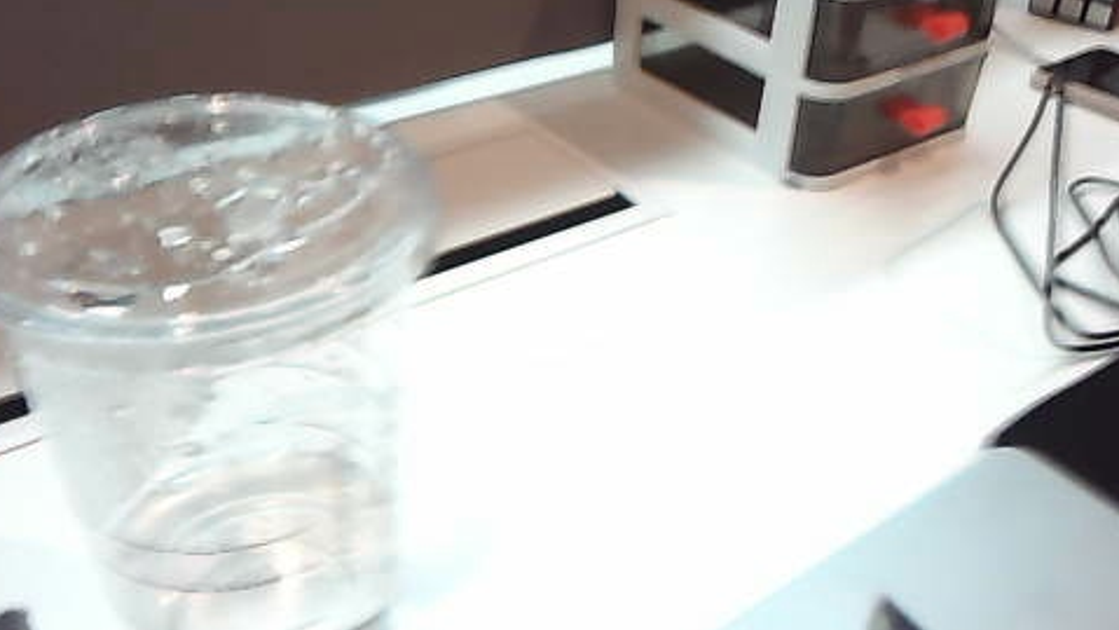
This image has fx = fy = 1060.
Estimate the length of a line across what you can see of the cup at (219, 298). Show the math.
Actual size ≈ 14.5 cm
Edge pixels: (124, 108), (385, 629)
Size in the image = sqrt((385 - 124)^2 + (629 - 108)^2) = 583 px
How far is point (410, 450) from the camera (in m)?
0.360
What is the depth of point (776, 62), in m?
0.515
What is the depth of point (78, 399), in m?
0.195
